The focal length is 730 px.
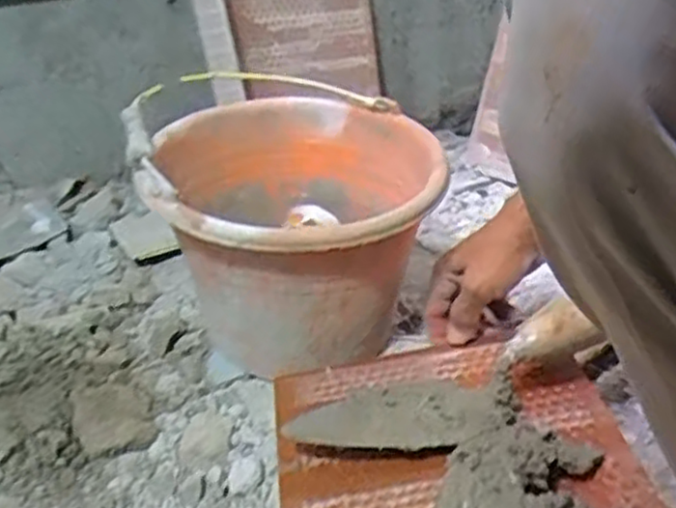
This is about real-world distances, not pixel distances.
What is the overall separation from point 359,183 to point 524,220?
25.4 cm

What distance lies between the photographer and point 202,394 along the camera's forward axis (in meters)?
0.682

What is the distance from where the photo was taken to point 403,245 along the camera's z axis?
638 millimetres

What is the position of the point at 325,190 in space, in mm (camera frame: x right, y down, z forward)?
(-13, -70, 802)

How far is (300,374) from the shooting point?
25.38 inches

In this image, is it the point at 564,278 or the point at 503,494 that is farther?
the point at 503,494

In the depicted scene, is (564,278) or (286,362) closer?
(564,278)

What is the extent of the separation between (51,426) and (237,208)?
0.935ft

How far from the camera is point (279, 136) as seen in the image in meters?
0.802

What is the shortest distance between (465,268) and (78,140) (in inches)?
29.46

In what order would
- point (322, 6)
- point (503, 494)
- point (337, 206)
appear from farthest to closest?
point (322, 6) > point (337, 206) > point (503, 494)

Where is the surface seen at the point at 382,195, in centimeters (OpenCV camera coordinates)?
(4.7, -6.2, 77.0)

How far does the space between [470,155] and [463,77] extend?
1.069 ft

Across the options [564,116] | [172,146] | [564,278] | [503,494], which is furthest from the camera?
[172,146]

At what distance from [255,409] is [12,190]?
2.193 feet

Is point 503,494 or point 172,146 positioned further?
point 172,146

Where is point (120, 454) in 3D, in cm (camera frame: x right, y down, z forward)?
(-19.0, 17.5, 62.8)

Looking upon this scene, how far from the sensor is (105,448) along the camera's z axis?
630 mm

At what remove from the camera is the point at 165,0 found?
109.7 centimetres

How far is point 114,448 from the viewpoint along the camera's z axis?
0.631 m

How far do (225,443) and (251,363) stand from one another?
0.251 ft

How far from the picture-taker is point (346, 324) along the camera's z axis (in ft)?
2.104

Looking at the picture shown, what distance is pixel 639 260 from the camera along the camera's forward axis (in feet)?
0.823
